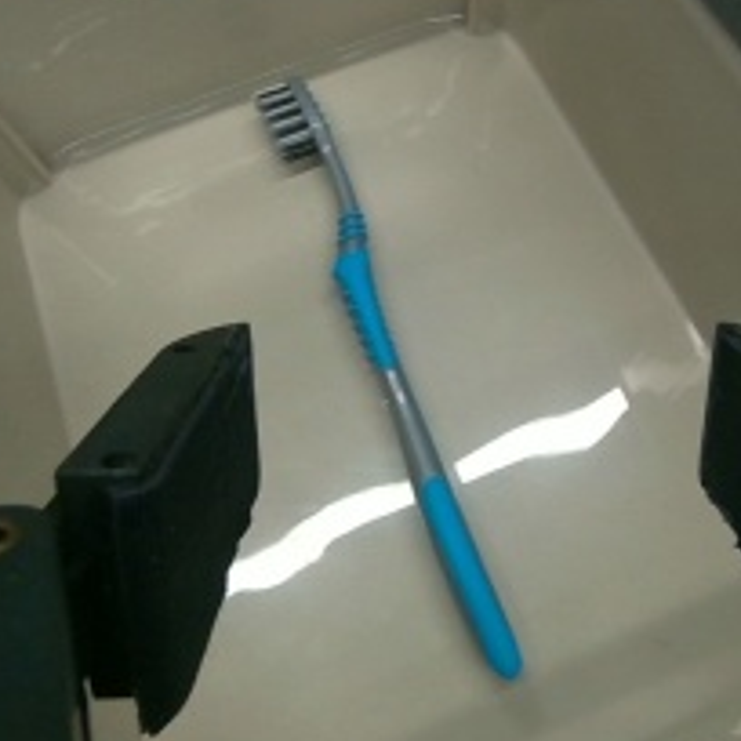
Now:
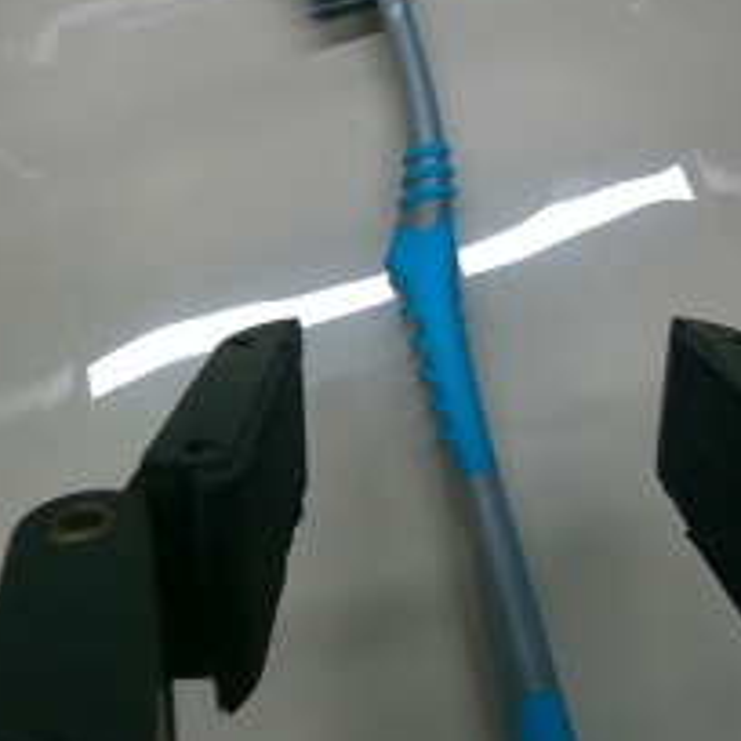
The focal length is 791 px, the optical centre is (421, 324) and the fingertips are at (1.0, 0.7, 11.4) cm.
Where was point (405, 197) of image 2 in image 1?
[340, 239]
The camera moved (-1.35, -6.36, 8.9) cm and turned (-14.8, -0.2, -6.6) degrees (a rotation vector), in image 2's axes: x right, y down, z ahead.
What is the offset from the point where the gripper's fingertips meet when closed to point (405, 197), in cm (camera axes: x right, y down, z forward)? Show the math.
Same point in image 1: (340, 239)
Lens distortion: small
With the camera's turn undone = (340, 239) rotated by (14.8, 0.2, 6.6) degrees = (361, 12)
Disparity in y = 12 - 197 = -185 px
Pixels from centre = 12 - 324 = -312 px
Depth = (focal length * move down - pixels from centre * move ahead) / disparity = (791 * (-6.36) - (-312) * 8.9) / (-185) = (-5030.76 - (-2776.8)) / (-185) = -2253.96 / (-185) = 12.2 cm
Right of the camera = (x - centre x) * depth / focal length = (405 - 421) * 12.2 / 791 = -0.2 cm
Down from the camera = (y - centre y) * depth / focal length = (197 - 324) * 12.2 / 791 = -2.0 cm
From the fingertips = (right, down, depth) - fingertips = (-0.2, -2.0, 12.2) - (1.0, 0.7, 11.4) = (-1.2, -2.7, 0.8) cm
If I closed now, would that point be between the fingertips? no
